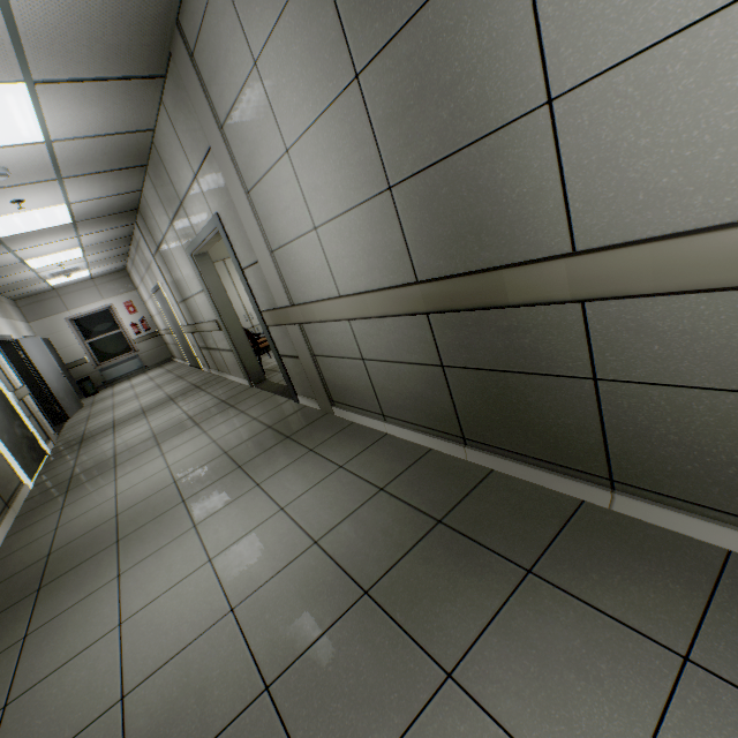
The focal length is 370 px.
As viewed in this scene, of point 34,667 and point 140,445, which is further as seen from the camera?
point 140,445

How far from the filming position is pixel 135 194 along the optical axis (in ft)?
18.8

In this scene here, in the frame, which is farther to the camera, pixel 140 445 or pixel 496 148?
pixel 140 445

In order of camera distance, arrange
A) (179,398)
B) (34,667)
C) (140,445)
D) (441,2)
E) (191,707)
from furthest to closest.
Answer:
(179,398) → (140,445) → (34,667) → (191,707) → (441,2)

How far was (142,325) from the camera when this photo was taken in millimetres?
12422

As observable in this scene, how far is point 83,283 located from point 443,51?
45.6ft

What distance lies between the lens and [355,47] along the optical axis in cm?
162

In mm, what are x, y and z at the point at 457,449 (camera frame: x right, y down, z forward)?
(557, 506, 2328)

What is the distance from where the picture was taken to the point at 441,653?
1.33m

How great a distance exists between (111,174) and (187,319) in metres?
3.35

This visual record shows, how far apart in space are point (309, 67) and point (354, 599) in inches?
102

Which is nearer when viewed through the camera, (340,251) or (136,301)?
(340,251)

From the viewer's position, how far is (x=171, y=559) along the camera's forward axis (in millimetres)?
2367

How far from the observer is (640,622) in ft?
3.97

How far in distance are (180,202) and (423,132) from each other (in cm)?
406

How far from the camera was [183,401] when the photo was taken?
645 centimetres

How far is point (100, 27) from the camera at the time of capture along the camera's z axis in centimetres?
247

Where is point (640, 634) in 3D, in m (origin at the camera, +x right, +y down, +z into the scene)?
(0.87, 0.85, 1.18)

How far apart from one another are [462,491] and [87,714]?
1950 millimetres

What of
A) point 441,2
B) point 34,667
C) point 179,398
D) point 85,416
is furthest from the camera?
point 85,416

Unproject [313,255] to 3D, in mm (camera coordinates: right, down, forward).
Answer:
(-405, -822, 2670)

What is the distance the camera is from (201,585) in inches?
81.1

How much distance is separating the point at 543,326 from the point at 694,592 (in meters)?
1.03
